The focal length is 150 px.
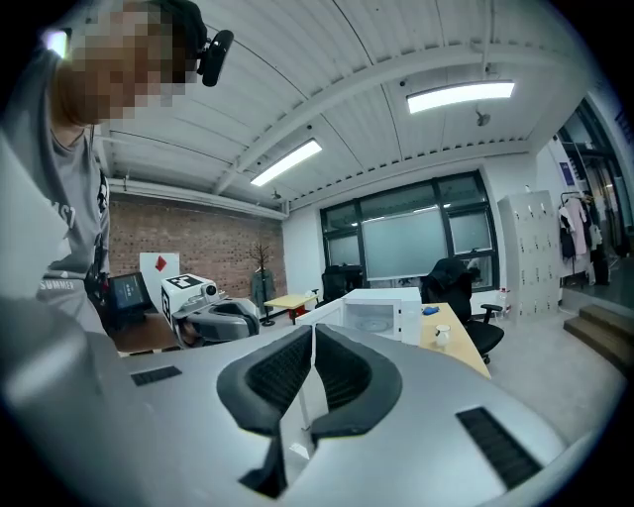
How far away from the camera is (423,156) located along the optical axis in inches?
81.90

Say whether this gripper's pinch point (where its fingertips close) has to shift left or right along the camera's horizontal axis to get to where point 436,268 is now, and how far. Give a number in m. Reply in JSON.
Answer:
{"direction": "right", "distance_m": 1.216}

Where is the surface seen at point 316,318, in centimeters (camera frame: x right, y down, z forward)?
(0.4, 31.3, 68.0)

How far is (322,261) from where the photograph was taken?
3.600 metres

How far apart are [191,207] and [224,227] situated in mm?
759

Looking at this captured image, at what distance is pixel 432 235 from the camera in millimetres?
2469

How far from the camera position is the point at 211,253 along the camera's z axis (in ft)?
8.383

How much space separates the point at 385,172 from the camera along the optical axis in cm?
251.3

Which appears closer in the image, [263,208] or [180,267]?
[180,267]

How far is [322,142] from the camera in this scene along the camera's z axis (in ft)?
6.121

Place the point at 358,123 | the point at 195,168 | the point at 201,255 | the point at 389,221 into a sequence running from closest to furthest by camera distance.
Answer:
1. the point at 358,123
2. the point at 195,168
3. the point at 201,255
4. the point at 389,221

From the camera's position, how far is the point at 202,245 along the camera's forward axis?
2.434 meters

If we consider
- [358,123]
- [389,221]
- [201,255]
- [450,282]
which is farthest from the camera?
[389,221]

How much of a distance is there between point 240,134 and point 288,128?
693mm

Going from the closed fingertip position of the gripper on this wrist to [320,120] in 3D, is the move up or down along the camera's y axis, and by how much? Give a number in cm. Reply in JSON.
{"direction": "up", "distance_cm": 165.9}

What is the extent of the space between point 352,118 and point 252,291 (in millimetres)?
3497

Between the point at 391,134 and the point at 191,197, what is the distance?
3.318 m

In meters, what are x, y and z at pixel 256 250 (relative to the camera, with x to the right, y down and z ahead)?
(-1.409, -0.063, 3.414)

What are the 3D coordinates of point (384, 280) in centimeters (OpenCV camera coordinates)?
(147.9, 60.0, 301.1)

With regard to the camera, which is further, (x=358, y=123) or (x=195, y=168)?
(x=195, y=168)

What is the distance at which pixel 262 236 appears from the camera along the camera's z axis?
3597mm

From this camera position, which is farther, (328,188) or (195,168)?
(328,188)

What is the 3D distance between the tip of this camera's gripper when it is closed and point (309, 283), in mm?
3636

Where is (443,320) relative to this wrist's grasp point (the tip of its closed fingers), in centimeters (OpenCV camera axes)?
(88.8, 41.5, 69.2)

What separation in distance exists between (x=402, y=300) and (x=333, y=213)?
3.324 metres

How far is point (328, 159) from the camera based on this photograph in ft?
7.539

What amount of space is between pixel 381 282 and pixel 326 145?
279.6cm
